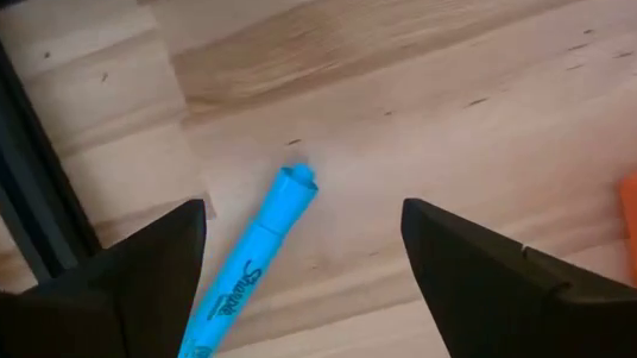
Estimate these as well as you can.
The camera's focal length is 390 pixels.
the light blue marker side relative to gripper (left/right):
left
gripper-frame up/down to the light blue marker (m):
down: 0.044
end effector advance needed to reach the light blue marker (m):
0.033
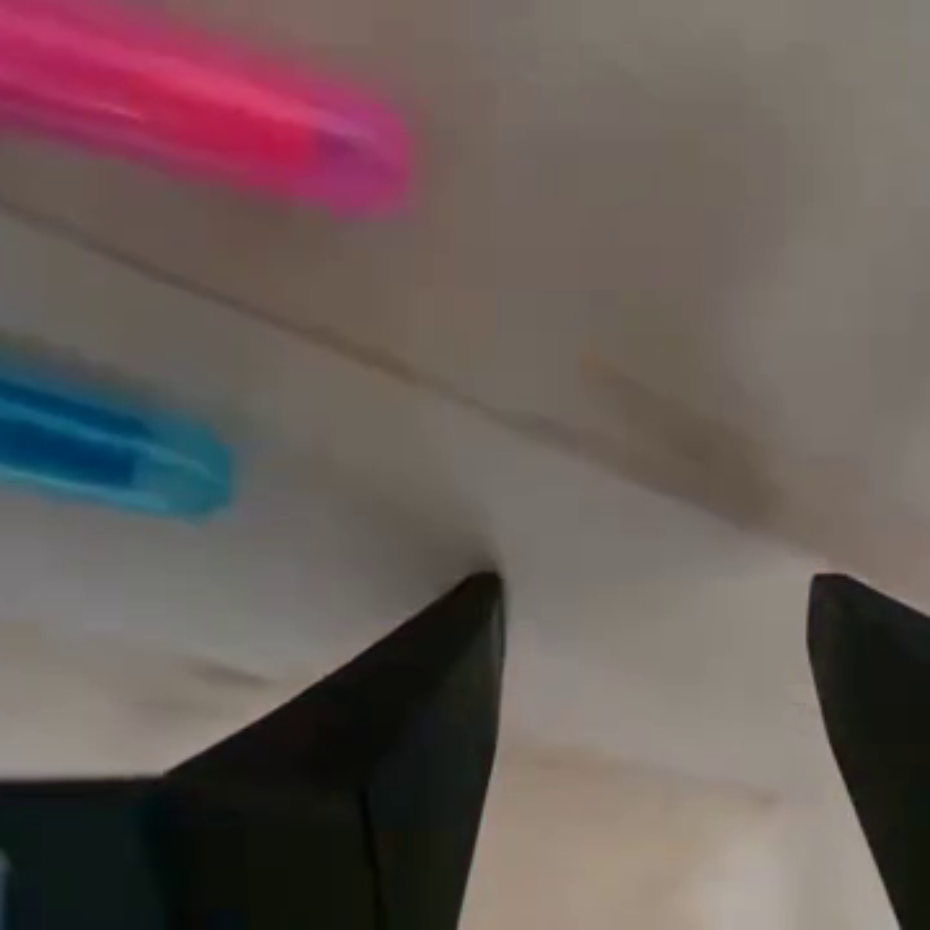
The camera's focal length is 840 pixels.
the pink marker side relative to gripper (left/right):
left
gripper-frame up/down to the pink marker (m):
up: 0.060
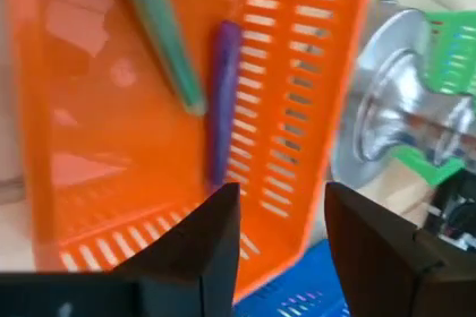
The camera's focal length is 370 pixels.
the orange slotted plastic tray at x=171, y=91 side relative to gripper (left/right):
left
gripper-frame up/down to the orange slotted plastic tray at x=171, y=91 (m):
up: 0.021
